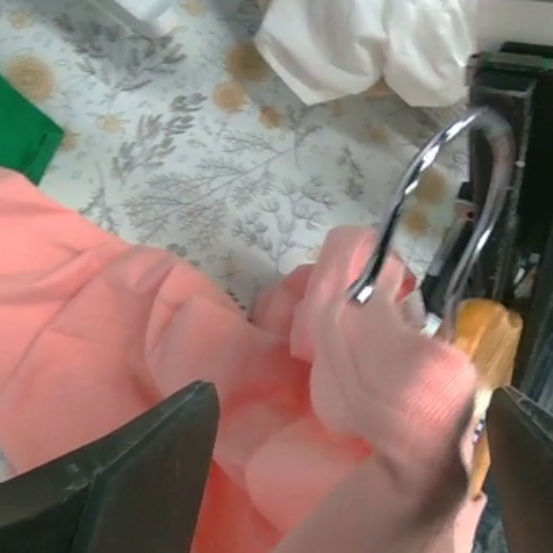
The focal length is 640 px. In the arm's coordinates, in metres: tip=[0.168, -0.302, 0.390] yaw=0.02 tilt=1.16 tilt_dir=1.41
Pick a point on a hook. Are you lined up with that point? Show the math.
Hook: at (483, 120)
Where the gripper would land, going straight down: (331, 391)
Error right in the picture ≈ 0.068 m
Error up in the picture ≈ 0.105 m
Picture right, in the arm's axes = (cos(yaw), sin(yaw)) = (cos(0.02), sin(0.02)) = (1.000, 0.020)
Picture up, in the arm's axes = (-sin(yaw), cos(yaw)) = (-0.020, 1.000)
Move = error right × picture right + error up × picture up = 0.068 × (1.000, 0.020) + 0.105 × (-0.020, 1.000) = (0.066, 0.106) m
Target = tip + move = (0.168, -0.302) + (0.066, 0.106) = (0.234, -0.196) m
Distance to move = √(0.066² + 0.106²) = 0.125 m
Lined up (within 0.02 m)? 0.125 ≥ 0.02, so no
